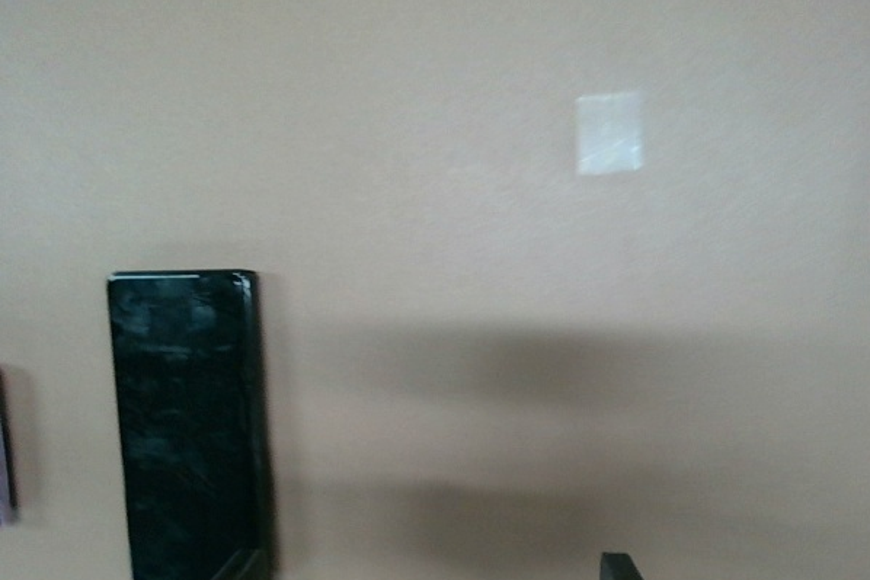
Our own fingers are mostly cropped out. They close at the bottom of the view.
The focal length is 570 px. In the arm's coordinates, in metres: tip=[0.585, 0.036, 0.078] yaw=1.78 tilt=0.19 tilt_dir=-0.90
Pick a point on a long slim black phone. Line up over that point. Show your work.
Long slim black phone: at (185, 335)
Where the gripper would land: (479, 460)
Offset right in the picture ≈ -0.131 m
Offset up in the picture ≈ 0.055 m
Picture right, in the arm's axes = (cos(yaw), sin(yaw)) = (cos(1.78), sin(1.78)) = (-0.208, 0.978)
Picture up, in the arm's axes = (-sin(yaw), cos(yaw)) = (-0.978, -0.208)
Move = offset right · picture right + offset up · picture up = -0.131 · (-0.208, 0.978) + 0.055 · (-0.978, -0.208) = (-0.027, -0.140) m
Goal = tip + move = (0.585, 0.036) + (-0.027, -0.140) = (0.558, -0.104) m
Length of the move = √((-0.027)² + (-0.140)²) = 0.143 m
Lined up before moving (within 0.02 m)? 0.143 ≥ 0.02, so no
